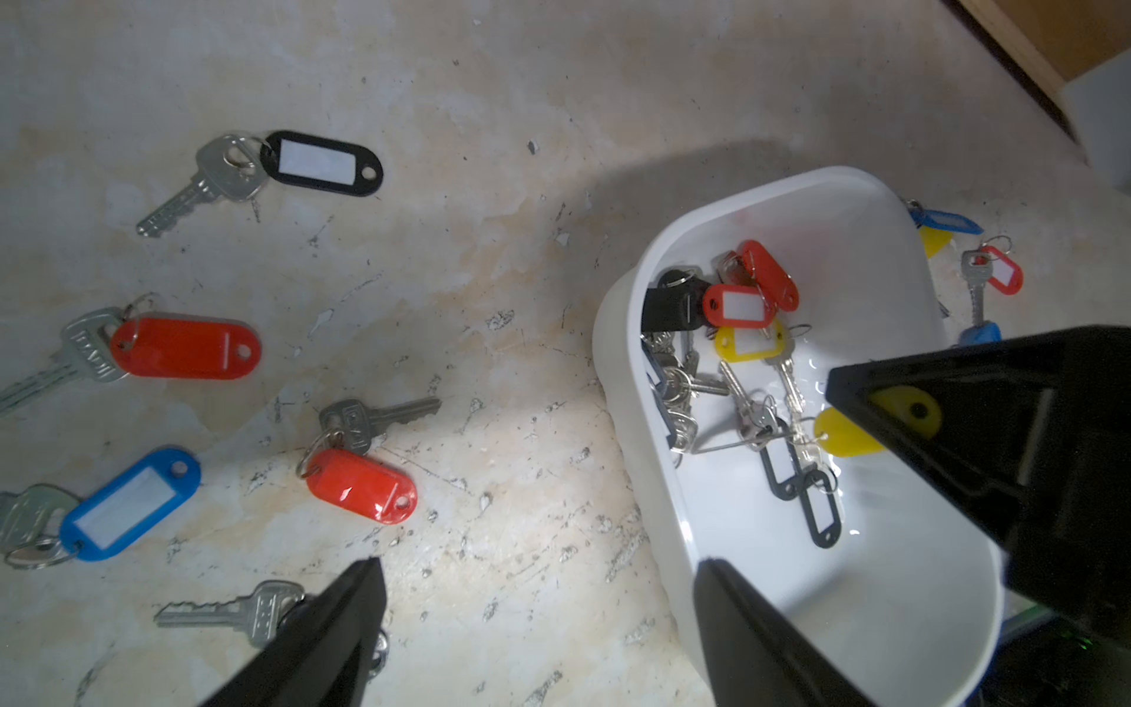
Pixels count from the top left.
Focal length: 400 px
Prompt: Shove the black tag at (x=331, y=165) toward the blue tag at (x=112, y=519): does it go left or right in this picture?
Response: left

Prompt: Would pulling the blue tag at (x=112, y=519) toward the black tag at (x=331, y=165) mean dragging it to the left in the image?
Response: no

